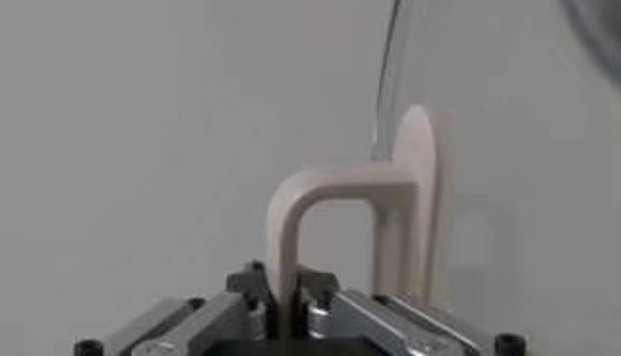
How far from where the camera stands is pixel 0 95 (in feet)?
1.833

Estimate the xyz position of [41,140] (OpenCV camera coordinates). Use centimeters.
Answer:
(-25.2, -3.5, 57.3)

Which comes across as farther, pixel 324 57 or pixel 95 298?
pixel 95 298

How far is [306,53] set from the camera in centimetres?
55.6

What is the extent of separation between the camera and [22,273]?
61.1 centimetres

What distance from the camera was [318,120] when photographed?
1.886 ft

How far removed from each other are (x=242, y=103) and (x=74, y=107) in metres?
0.155

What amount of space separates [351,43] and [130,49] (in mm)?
195

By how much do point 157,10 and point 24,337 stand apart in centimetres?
35.8

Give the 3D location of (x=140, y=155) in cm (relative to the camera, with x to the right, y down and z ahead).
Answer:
(-15.9, -2.1, 58.1)

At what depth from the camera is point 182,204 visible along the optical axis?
0.596m

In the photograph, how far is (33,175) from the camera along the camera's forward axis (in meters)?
0.582

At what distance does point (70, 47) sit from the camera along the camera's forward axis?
1.798 ft

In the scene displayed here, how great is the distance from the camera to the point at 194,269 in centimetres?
61.7

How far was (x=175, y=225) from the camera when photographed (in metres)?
0.603

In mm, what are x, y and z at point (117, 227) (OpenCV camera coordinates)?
(-186, 47, 601)

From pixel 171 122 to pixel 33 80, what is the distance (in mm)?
132

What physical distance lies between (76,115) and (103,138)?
33 millimetres

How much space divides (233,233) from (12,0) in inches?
11.50
